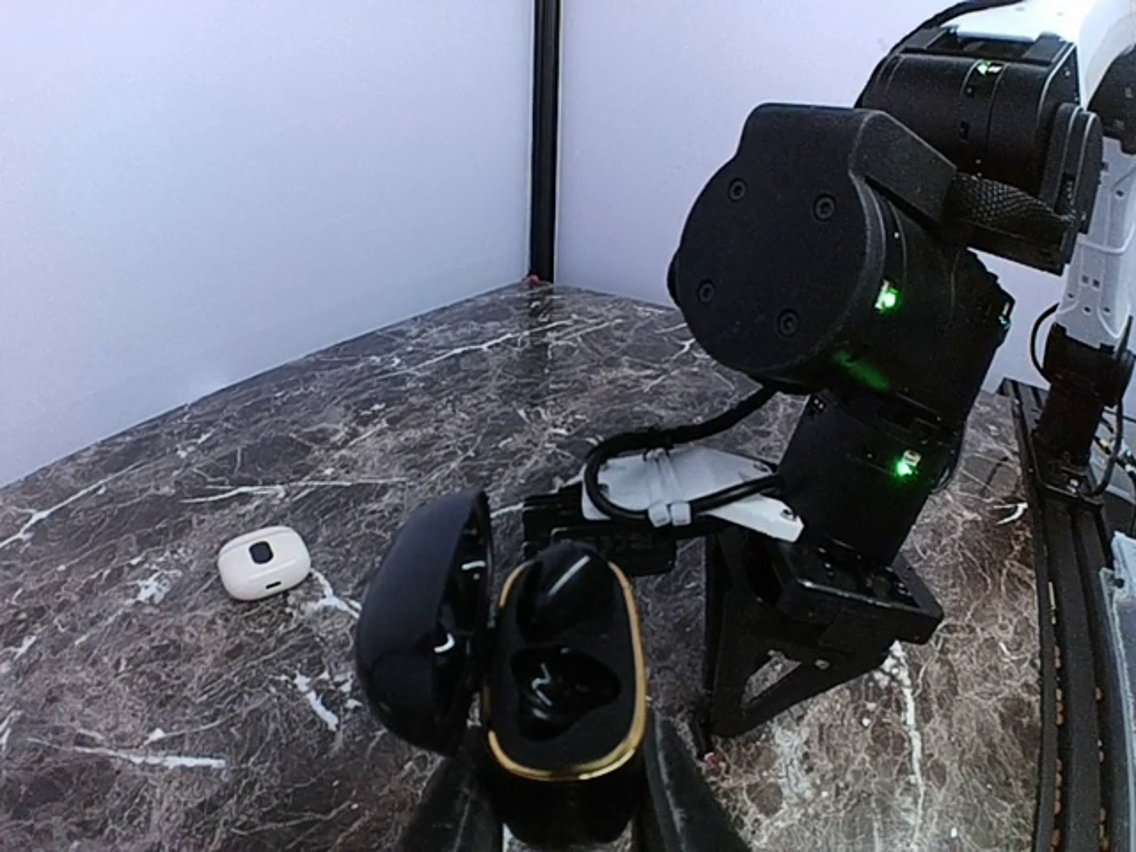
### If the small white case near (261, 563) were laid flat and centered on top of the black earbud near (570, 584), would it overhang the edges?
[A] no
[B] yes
B

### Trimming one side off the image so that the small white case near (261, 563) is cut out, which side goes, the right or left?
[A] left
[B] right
A

